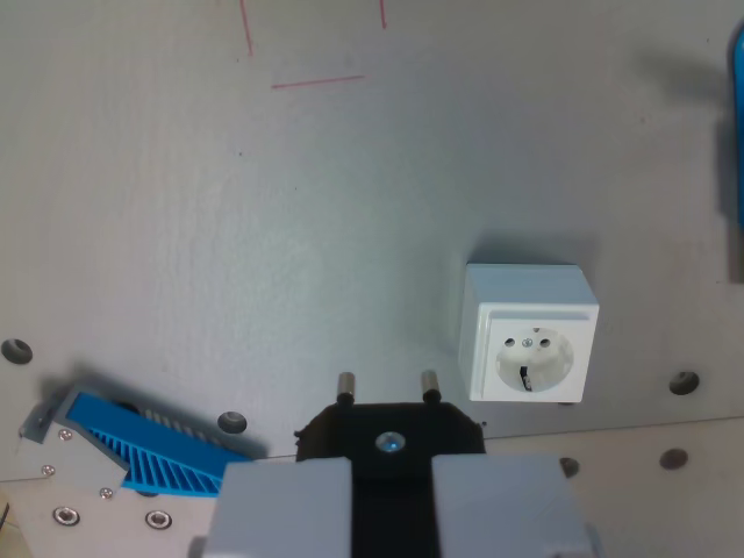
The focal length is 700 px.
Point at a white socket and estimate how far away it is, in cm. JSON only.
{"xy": [528, 314], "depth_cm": 35.6}
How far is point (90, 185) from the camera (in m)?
0.372
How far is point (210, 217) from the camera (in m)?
0.380
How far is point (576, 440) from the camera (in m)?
0.456
